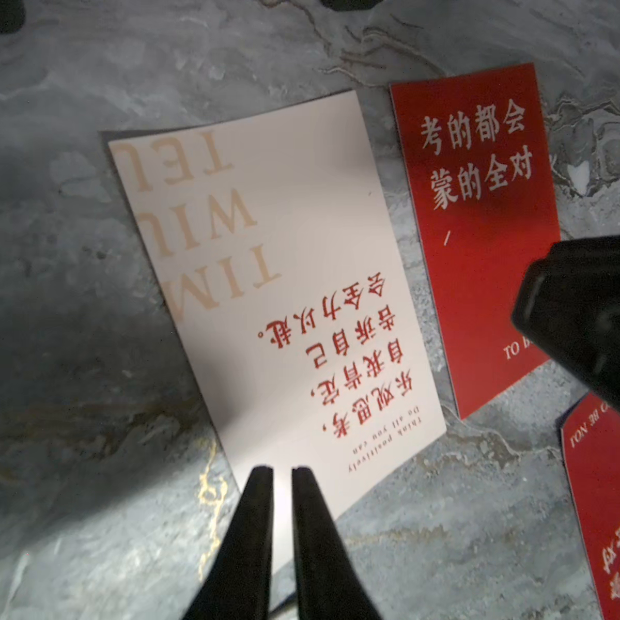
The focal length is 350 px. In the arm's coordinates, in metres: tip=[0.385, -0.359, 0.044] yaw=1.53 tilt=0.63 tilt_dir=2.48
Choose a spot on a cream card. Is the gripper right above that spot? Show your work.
Cream card: at (257, 203)
Going straight down, the gripper lands at: (253, 448)
Error right in the image ~ 0.000 m
Error up in the image ~ 0.081 m
Image right, in the arm's axes = (cos(yaw), sin(yaw)) = (cos(1.53), sin(1.53)) = (0.041, 0.999)
Image up, in the arm's axes = (-sin(yaw), cos(yaw)) = (-0.999, 0.041)
Move = error right * image right + error up * image up = 0.000 * (0.041, 0.999) + 0.081 * (-0.999, 0.041) = (-0.081, 0.003) m
New position = tip + move = (0.385, -0.359) + (-0.081, 0.003) = (0.304, -0.356) m
Distance to move = sqrt((-0.081)**2 + 0.003**2) = 0.081 m
Lined up (within 0.02 m)? 0.081 >= 0.02, so no
